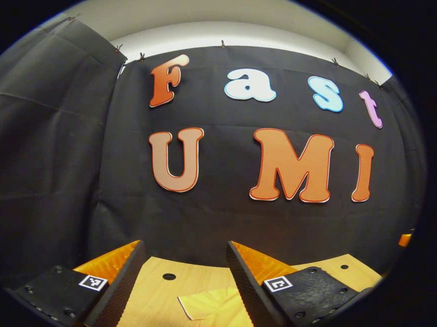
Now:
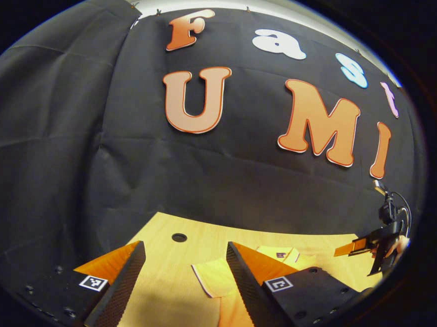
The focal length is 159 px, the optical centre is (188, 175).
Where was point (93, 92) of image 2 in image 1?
[89, 153]
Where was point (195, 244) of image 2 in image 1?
[182, 281]
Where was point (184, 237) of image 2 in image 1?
[173, 276]
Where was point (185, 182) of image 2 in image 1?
[173, 232]
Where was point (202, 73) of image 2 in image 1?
[179, 134]
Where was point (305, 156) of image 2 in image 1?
[278, 202]
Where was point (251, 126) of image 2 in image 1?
[224, 182]
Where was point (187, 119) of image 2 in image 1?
[171, 179]
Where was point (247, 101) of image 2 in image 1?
[219, 159]
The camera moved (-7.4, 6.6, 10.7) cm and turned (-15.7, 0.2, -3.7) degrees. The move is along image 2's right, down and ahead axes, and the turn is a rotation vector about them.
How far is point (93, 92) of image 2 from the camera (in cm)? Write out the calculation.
In image 1: (89, 153)
Lens distortion: too large to triangulate
Estimated depth ≈ 49.2 cm
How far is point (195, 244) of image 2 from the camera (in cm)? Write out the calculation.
In image 1: (182, 281)
Lens distortion: too large to triangulate
Estimated depth ≈ 49.0 cm
